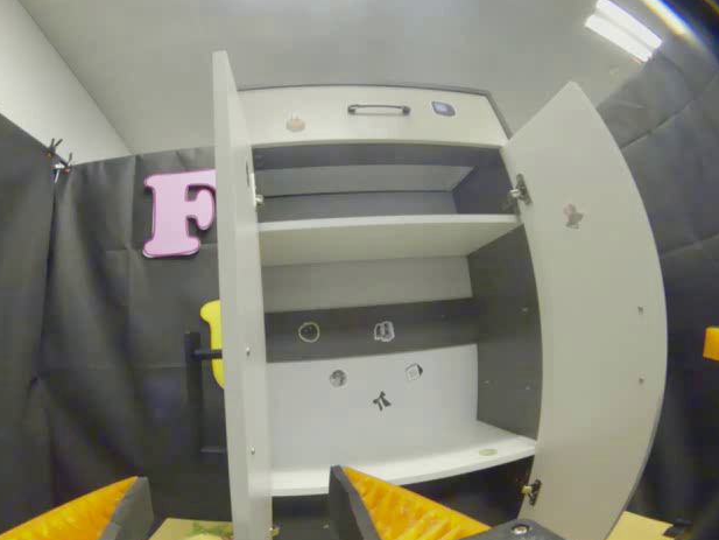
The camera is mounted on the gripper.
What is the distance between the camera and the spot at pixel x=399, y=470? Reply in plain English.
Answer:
58.9 cm, roughly.
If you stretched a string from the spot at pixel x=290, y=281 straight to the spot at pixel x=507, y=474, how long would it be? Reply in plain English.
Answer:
69.8 cm or so.
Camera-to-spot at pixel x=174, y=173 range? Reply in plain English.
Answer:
That's 104.7 cm.
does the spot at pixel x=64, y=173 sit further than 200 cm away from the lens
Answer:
nope
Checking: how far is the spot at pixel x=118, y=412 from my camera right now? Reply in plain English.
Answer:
Its depth is about 82.2 cm.
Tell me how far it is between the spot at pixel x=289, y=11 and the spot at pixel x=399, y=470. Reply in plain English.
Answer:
They're about 183.3 cm apart.
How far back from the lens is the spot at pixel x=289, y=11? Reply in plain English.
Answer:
About 125.6 cm from the camera.
